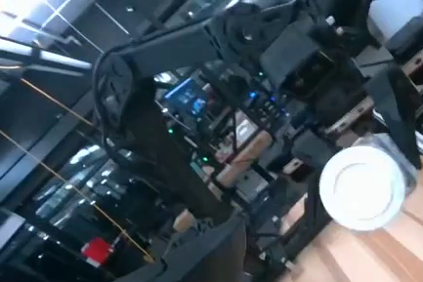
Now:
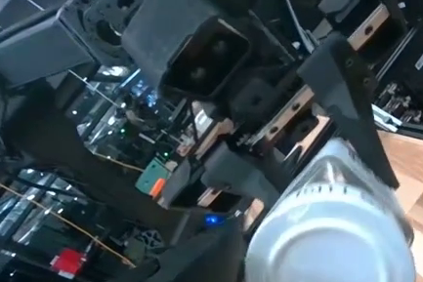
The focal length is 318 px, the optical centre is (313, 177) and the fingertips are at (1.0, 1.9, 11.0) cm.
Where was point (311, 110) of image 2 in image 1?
[371, 115]
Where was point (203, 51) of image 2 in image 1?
[306, 69]
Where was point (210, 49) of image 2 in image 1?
[310, 68]
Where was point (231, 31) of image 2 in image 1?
[325, 58]
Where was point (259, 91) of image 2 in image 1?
[336, 97]
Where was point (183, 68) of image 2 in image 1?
[293, 78]
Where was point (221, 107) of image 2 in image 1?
[309, 105]
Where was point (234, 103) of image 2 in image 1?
[319, 104]
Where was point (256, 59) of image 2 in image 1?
[337, 76]
